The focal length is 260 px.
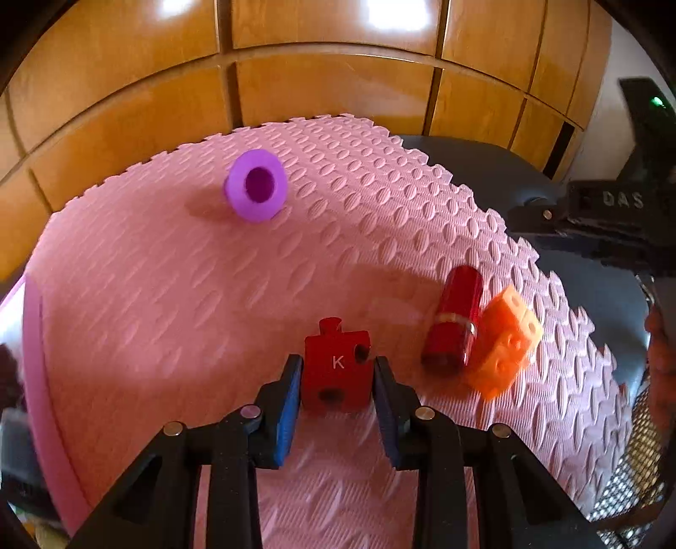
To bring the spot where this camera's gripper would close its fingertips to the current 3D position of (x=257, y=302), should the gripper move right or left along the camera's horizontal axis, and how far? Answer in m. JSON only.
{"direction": "left", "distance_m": 0.047}

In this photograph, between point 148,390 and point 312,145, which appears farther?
point 312,145

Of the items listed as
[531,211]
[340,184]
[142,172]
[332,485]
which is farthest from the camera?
[142,172]

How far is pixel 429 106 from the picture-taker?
0.414 m

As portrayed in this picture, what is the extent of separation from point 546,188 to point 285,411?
58.7 centimetres

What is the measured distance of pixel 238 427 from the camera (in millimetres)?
67

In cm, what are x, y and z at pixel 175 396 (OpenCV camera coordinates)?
(-8.7, 5.5, 11.3)

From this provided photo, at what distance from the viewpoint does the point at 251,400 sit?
0.385 feet

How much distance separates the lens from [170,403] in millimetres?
110

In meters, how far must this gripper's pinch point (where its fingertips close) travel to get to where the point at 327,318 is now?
0.023

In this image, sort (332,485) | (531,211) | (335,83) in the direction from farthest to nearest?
1. (335,83)
2. (531,211)
3. (332,485)

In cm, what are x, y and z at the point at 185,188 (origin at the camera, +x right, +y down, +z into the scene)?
(-15.9, -11.3, 22.5)

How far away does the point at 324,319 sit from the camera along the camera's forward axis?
0.435 ft

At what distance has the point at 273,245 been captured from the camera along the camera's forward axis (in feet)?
0.589

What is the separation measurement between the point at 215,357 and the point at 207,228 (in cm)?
11.3

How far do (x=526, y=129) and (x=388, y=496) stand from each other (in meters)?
0.962

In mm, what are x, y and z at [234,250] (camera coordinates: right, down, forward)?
(-73, -32, 175)

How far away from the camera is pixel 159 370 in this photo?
0.120m

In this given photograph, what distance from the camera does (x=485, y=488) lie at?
0.049 metres

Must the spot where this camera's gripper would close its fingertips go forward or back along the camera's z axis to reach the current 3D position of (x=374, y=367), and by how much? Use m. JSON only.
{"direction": "back", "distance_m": 0.021}

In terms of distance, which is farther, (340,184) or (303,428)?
(340,184)

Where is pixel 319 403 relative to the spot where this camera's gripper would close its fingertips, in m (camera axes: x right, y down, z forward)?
(-0.007, 0.011, -0.027)

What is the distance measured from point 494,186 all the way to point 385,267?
0.777 feet

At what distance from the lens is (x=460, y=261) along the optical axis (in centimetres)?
18.1

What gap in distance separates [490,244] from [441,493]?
0.211 m

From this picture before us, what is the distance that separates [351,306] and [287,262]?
0.053 metres

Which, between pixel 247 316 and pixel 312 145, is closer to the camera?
pixel 247 316
